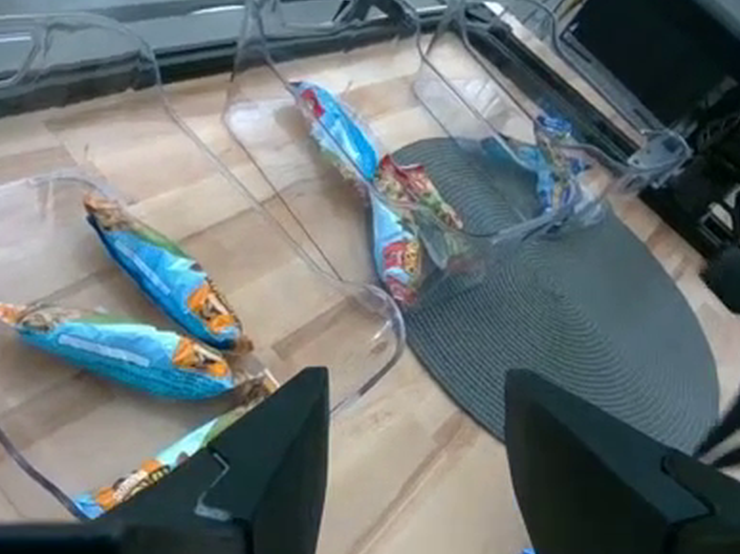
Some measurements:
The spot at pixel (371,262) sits 17 inches from the camera.
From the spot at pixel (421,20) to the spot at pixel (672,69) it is 23 inches.
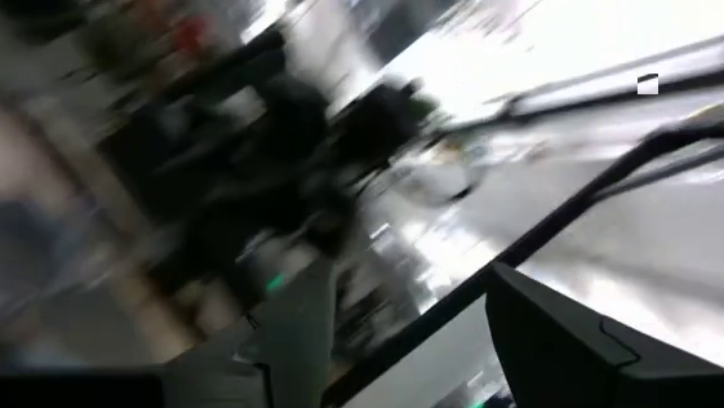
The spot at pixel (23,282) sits 15 inches from the camera.
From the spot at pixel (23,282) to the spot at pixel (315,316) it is 16 inches.
